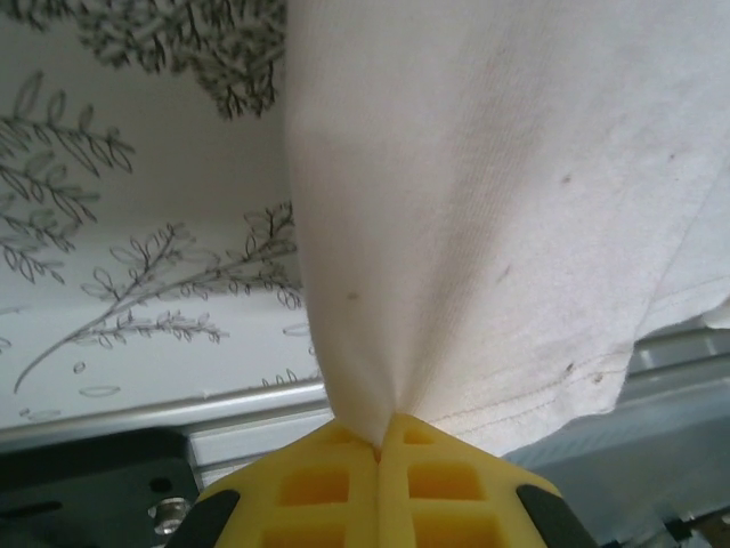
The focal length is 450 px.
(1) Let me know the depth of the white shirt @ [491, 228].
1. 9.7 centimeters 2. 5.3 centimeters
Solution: 1. 9.7 centimeters
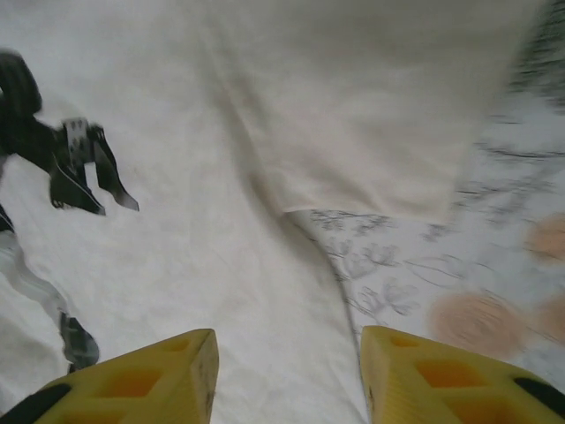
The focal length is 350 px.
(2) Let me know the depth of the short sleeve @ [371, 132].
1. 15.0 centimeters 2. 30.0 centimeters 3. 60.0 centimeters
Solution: 1. 15.0 centimeters
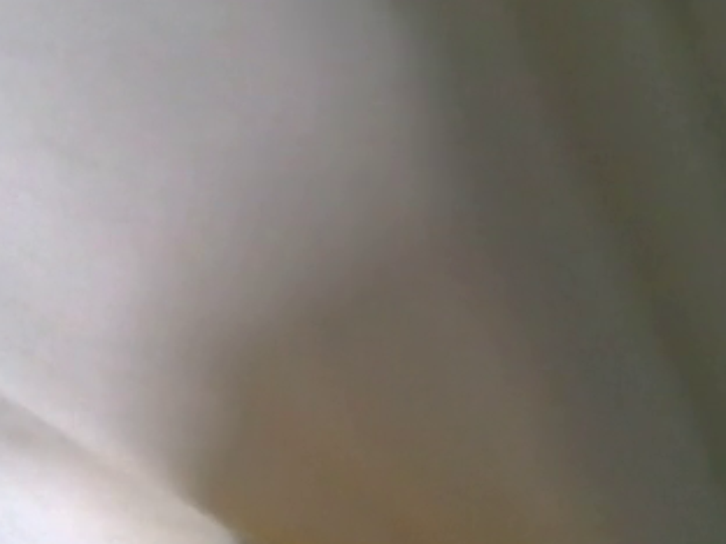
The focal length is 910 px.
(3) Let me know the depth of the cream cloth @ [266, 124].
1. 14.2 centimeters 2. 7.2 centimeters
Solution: 2. 7.2 centimeters
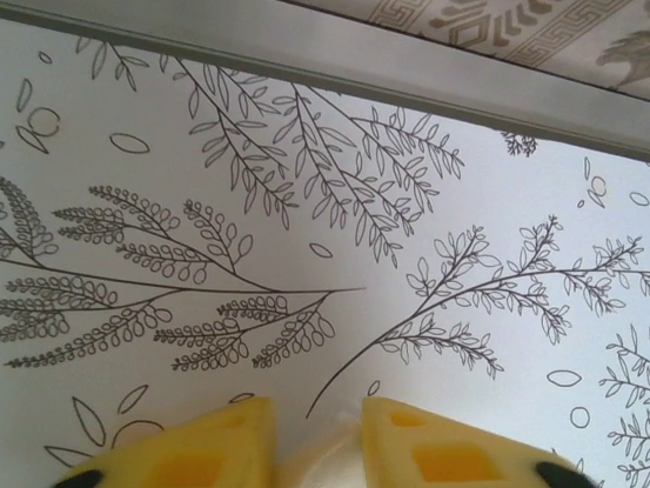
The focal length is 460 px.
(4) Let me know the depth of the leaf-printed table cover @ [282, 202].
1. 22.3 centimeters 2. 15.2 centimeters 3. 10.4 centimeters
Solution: 3. 10.4 centimeters
